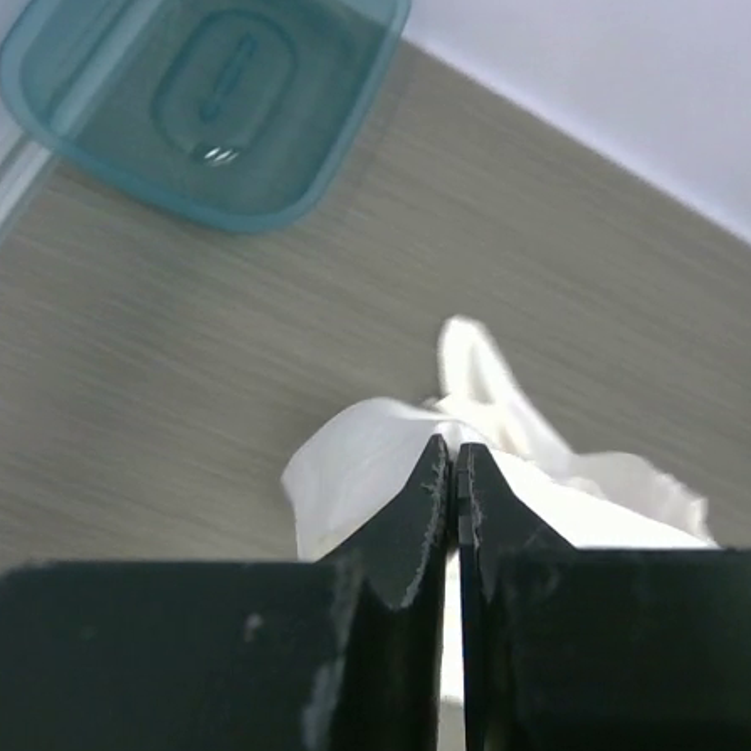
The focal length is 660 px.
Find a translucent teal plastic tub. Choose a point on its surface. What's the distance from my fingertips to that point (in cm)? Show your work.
Where the fingertips would meet: pixel (458, 457), depth ≈ 14.9 cm
Translucent teal plastic tub: pixel (209, 91), depth ≈ 61.1 cm
Ahead = object depth − fingertip depth = 61.1 − 14.9 = 46.2 cm
Right of the fingertips ≈ -24.4 cm
Down from the fingertips ≈ -28.5 cm
Straight-line distance = √(ahead² + right² + down²) = √(46.2² + (-24.4)² + (-28.5)²) = 59.5 cm
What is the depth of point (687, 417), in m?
0.72
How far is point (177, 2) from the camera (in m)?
0.62
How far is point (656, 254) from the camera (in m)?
0.77
